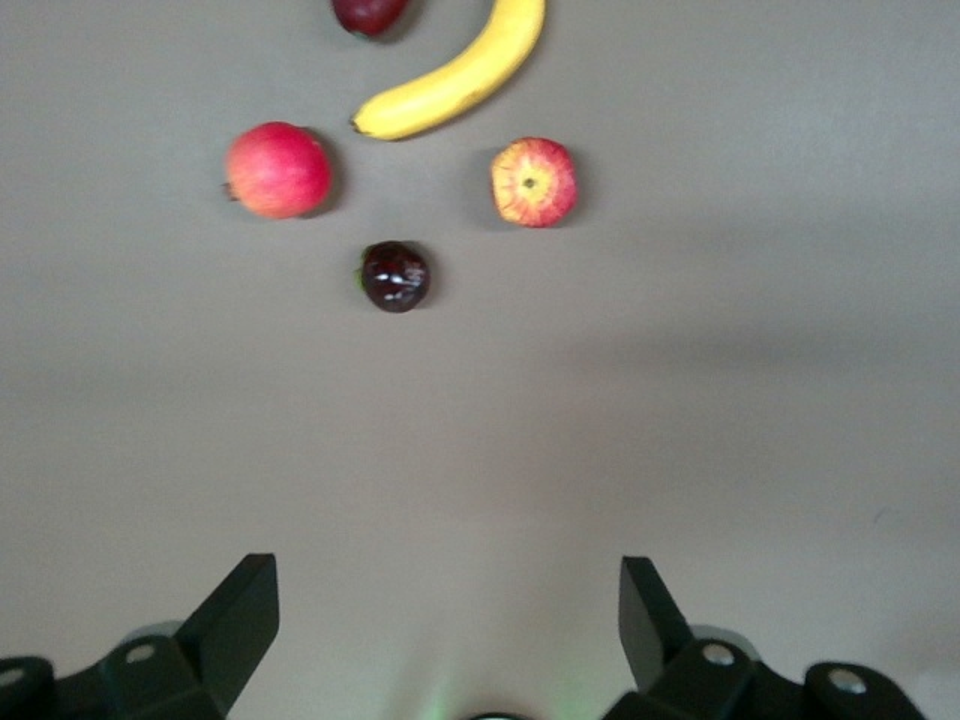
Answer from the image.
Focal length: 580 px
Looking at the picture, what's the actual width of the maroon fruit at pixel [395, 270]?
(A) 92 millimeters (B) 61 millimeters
(B) 61 millimeters

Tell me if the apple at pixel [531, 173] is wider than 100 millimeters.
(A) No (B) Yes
(A) No

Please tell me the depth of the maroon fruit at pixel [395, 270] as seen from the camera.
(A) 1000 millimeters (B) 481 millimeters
(B) 481 millimeters

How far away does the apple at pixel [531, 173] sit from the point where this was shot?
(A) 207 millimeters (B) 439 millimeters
(B) 439 millimeters

